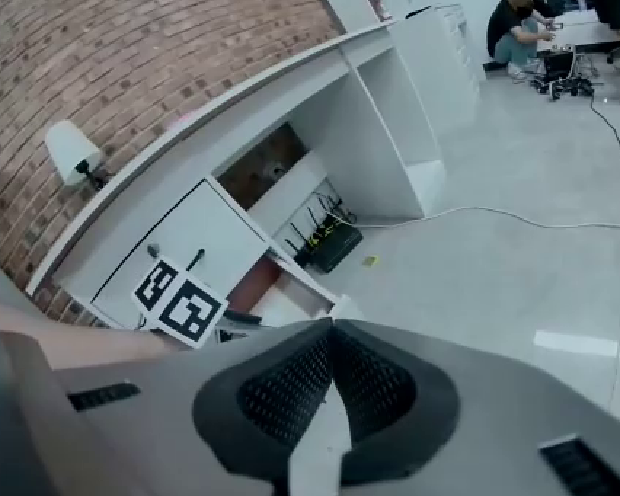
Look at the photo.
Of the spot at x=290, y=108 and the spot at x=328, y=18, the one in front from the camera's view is the spot at x=290, y=108.
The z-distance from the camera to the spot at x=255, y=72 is 0.90 metres.
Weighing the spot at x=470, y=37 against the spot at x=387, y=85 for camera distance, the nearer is the spot at x=387, y=85.
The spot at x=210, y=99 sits 0.82 metres from the camera.
